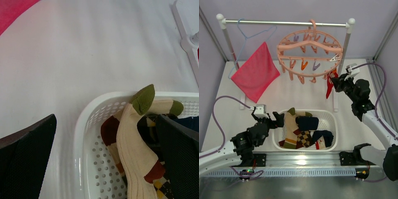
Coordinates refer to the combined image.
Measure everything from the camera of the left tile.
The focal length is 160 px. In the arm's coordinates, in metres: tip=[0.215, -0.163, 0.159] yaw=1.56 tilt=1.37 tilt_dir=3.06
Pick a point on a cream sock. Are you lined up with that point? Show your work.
Cream sock: at (136, 136)
Going straight down, the gripper lands at: (77, 149)
Error right in the image ≈ 0.087 m
Error up in the image ≈ 0.018 m
Image right, in the arm's axes = (cos(yaw), sin(yaw)) = (cos(1.56), sin(1.56)) = (0.011, 1.000)
Image up, in the arm's axes = (-sin(yaw), cos(yaw)) = (-1.000, 0.011)
Move = error right × image right + error up × image up = 0.087 × (0.011, 1.000) + 0.018 × (-1.000, 0.011) = (-0.017, 0.087) m
New position = tip + move = (0.215, -0.163) + (-0.017, 0.087) = (0.198, -0.076) m
Distance to move = √((-0.017)² + 0.087²) = 0.089 m
Lined up (within 0.02 m)? 0.089 ≥ 0.02, so no
